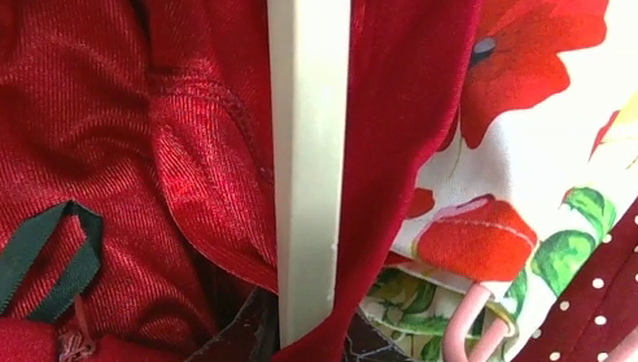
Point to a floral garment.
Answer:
(540,56)

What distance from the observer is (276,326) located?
0.348 feet

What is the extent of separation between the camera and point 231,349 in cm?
9.2

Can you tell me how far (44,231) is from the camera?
13.1cm

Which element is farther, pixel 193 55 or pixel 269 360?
pixel 193 55

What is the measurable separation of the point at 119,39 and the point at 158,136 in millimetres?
24

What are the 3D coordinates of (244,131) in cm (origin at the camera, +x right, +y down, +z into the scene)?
(-1.8, -1.2, 13.6)

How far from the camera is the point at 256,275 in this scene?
0.127m

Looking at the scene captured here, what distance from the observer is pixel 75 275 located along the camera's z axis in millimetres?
133

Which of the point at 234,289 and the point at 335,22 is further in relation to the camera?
the point at 234,289

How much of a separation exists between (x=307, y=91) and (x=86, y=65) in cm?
7.7

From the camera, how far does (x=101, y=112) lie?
0.138 metres

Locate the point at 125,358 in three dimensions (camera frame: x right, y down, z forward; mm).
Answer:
(-48, 44, 133)

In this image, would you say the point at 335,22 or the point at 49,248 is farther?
the point at 49,248

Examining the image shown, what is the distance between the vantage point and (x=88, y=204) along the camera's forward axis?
136 mm

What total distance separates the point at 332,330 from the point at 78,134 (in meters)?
0.082

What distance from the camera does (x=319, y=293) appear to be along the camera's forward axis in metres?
0.095

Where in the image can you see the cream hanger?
(306, 107)
